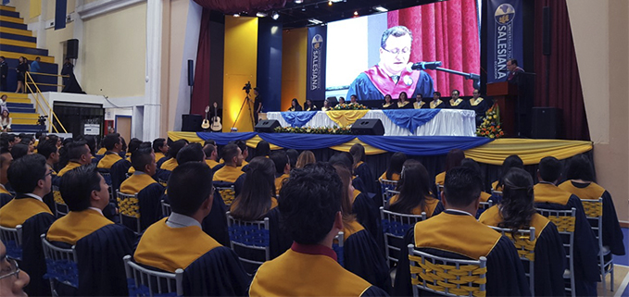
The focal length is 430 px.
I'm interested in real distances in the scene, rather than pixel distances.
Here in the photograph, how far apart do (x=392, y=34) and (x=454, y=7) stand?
187 cm

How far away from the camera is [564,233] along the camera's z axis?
288cm

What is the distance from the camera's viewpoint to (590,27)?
21.7 ft

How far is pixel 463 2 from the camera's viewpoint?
1215 cm

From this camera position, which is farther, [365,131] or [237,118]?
[237,118]

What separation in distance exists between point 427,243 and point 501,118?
672 centimetres

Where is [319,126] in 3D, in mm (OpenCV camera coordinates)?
(114, -547, 10648)

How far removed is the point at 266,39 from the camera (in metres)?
14.8

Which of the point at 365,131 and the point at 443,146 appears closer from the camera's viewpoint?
the point at 443,146

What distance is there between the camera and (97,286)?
2113 millimetres

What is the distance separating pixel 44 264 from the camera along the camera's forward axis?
237cm

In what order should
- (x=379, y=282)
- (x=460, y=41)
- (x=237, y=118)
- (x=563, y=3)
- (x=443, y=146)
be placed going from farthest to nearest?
(x=237, y=118) → (x=460, y=41) → (x=563, y=3) → (x=443, y=146) → (x=379, y=282)

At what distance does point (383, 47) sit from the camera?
12.8m

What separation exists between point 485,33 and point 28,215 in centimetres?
1028

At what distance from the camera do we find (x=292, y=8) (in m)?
13.3

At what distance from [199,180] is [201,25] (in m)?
13.1

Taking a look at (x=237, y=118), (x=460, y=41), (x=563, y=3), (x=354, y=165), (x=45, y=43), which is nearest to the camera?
(x=354, y=165)

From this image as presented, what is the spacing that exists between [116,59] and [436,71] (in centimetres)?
1122

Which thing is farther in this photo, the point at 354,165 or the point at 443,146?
the point at 443,146

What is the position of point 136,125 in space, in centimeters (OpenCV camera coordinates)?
(-594, -77, 1447)

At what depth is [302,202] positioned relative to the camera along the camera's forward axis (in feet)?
4.13

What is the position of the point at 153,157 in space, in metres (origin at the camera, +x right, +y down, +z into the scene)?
(-1.40, 0.08, 3.76)

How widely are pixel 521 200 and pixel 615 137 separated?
4920 mm
